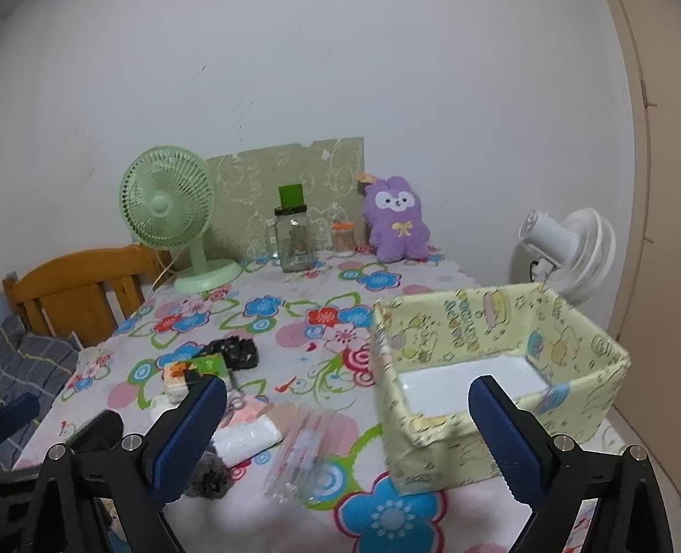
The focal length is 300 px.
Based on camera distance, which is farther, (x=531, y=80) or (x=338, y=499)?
(x=531, y=80)

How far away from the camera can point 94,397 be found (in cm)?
30.3

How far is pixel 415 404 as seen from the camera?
0.884 feet

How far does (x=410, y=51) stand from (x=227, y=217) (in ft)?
2.115

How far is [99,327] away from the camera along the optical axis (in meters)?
0.790

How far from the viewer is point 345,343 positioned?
39.5 cm

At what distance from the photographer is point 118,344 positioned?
0.431 meters

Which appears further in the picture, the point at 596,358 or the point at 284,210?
the point at 284,210

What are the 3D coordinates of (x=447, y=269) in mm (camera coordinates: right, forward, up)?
(217, 595, 15)

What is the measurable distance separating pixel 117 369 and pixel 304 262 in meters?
0.433

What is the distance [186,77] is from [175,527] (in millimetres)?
887

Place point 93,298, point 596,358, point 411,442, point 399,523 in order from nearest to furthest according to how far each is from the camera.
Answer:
1. point 411,442
2. point 399,523
3. point 596,358
4. point 93,298

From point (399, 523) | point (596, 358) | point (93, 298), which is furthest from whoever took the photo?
point (93, 298)

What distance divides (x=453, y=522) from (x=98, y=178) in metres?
1.057

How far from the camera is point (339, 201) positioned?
2.477 feet

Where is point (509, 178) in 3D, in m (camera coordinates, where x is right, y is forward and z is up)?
(0.480, 0.744, 0.287)

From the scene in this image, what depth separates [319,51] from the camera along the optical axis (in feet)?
1.980

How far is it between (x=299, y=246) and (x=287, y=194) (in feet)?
0.368

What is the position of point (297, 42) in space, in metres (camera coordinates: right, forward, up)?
(-0.110, 0.589, 0.586)

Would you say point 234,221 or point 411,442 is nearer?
point 411,442

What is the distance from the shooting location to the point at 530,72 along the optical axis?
0.618 m

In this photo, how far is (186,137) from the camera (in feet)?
2.155

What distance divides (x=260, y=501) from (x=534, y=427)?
22.1cm
